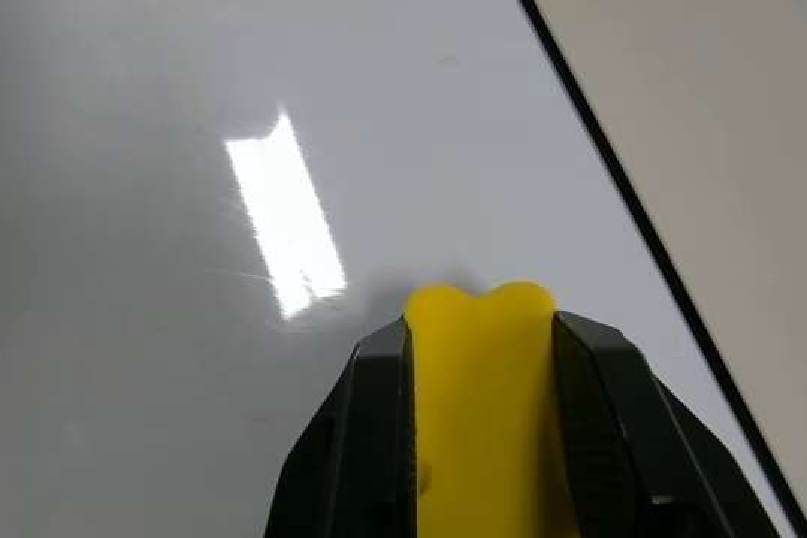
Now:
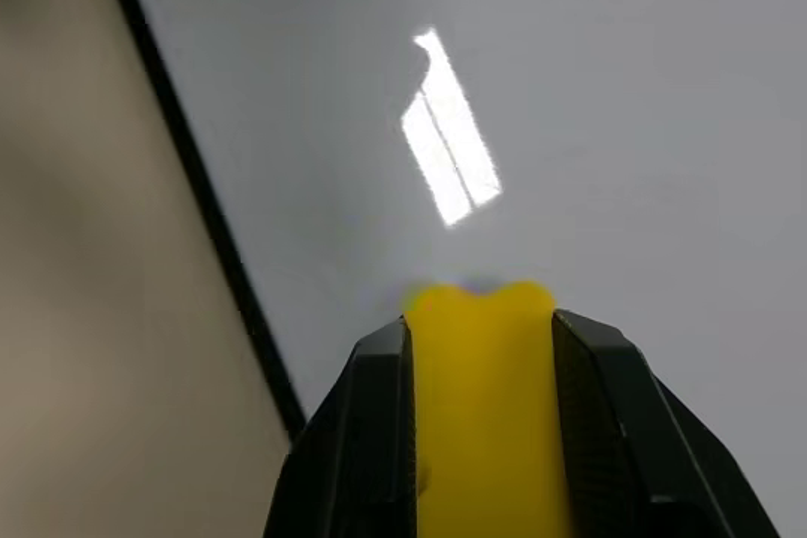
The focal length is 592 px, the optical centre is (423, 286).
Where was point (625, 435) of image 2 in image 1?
on the gripper
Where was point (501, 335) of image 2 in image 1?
moved
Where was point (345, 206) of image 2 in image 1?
out of view
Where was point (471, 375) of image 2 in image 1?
moved
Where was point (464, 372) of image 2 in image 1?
moved
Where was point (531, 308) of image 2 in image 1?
moved
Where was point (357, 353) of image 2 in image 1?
on the gripper
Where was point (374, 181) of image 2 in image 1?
out of view
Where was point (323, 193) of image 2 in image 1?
out of view
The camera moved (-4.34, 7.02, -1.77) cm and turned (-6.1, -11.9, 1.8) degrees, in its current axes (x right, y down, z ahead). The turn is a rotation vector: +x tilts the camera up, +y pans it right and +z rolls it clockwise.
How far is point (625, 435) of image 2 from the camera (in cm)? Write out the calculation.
In image 1: it moves with the camera, so can't triangulate
Estimated depth ≈ 6.6 cm
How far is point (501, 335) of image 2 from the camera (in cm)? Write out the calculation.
In image 1: it moved, so can't triangulate
Estimated depth ≈ 9.4 cm
